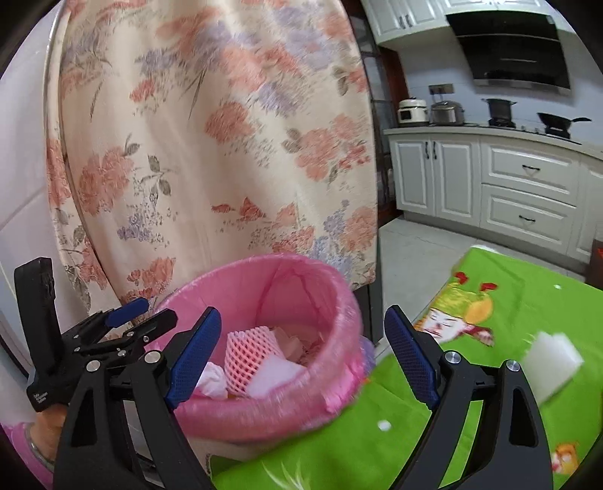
[request] Say the depth of point (206, 71).
[A] 27.4 cm [B] 53.6 cm
[reply] [A] 27.4 cm
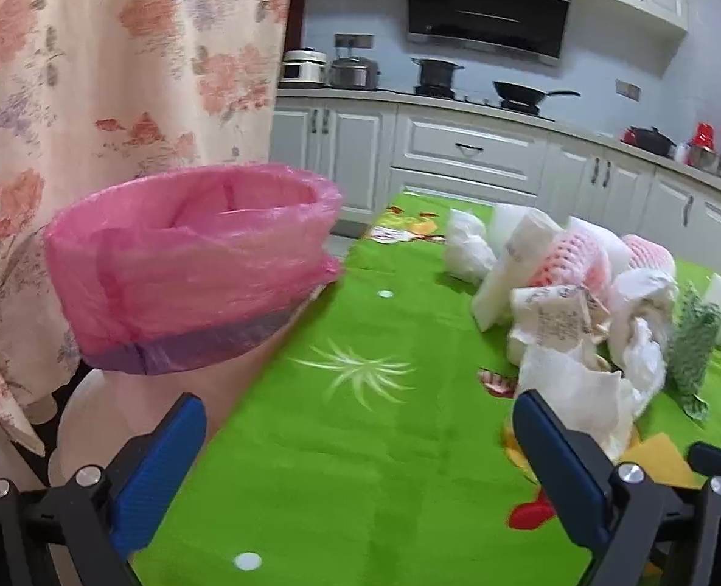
[request] Say the depth of point (314, 304).
[A] 16.8 cm [B] 28.9 cm
[reply] [B] 28.9 cm
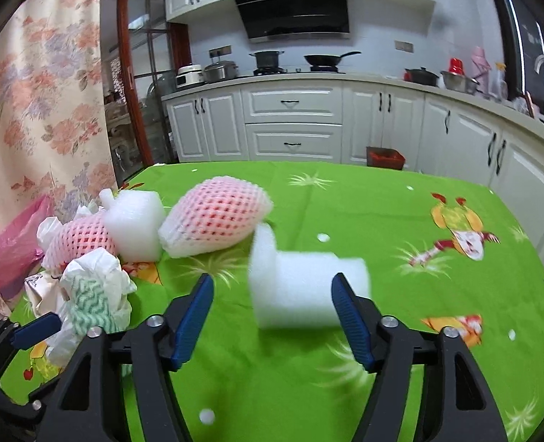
[request] Say the depth of point (275, 276).
[A] 22.7 cm [B] 13.2 cm
[reply] [B] 13.2 cm
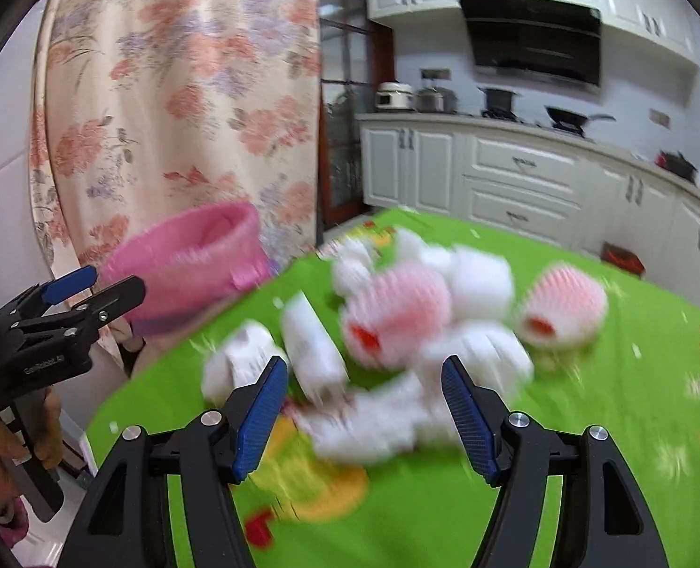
[request] Say the depth of point (284, 493).
[A] 8.2 cm [B] 14.9 cm
[reply] [B] 14.9 cm
